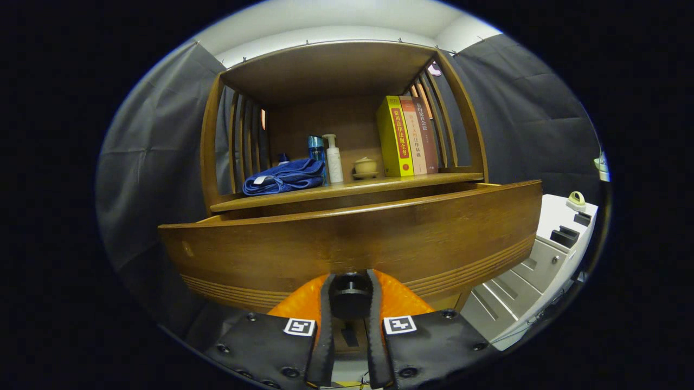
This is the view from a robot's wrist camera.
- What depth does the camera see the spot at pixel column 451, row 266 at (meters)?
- 0.152 meters
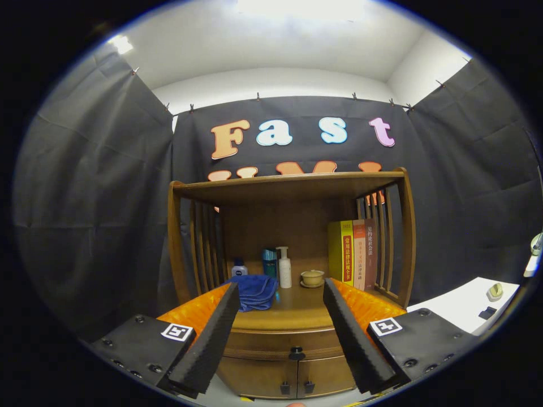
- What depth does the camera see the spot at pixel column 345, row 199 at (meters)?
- 0.695 meters
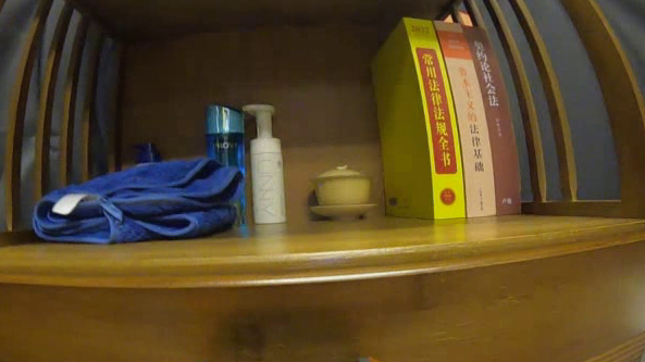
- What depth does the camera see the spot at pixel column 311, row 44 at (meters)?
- 0.560 meters
